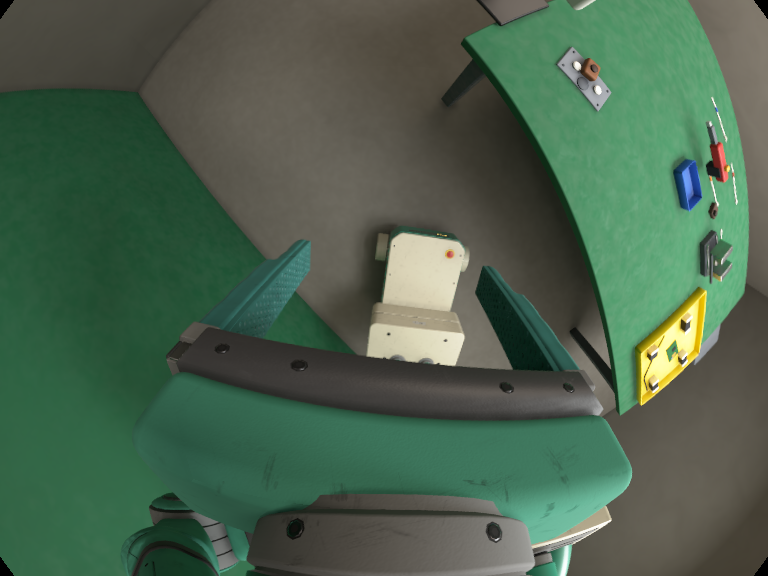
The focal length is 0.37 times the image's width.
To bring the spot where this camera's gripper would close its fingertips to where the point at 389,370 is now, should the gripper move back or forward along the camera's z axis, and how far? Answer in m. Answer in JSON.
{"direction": "back", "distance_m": 0.133}

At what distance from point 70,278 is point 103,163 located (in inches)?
25.38

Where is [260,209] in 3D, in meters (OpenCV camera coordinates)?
(-0.691, -0.439, 1.437)

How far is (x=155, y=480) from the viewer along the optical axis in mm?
459

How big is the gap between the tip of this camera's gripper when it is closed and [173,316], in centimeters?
101.0

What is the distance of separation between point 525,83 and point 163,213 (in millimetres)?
1471

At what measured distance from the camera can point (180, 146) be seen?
1.256 metres

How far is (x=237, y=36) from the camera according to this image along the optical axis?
979 millimetres

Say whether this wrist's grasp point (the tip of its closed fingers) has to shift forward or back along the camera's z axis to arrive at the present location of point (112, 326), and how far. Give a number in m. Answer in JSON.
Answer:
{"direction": "forward", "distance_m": 0.381}

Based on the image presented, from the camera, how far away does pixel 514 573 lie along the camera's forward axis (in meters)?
0.027

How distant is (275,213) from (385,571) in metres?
1.608

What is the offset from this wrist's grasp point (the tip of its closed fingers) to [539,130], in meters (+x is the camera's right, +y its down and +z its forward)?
(0.396, -0.394, 0.370)

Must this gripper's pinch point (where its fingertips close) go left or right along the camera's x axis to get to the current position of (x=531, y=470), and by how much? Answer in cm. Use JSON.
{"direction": "right", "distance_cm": 2.4}

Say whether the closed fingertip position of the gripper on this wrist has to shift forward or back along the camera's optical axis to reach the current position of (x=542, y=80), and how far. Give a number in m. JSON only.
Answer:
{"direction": "forward", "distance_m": 0.307}

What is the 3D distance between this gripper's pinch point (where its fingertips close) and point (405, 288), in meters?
1.170

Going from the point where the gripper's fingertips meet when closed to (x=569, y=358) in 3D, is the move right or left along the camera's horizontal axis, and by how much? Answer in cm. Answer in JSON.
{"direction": "right", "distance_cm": 7.4}

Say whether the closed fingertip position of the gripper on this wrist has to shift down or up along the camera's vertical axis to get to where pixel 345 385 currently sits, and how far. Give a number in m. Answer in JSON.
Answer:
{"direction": "down", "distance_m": 0.040}

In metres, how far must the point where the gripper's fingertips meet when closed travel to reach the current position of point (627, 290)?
1.036

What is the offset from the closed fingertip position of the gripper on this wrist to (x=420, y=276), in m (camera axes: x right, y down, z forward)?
(0.166, -0.040, 1.136)

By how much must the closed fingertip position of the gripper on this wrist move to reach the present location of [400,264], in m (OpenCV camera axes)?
(0.069, -0.095, 1.114)
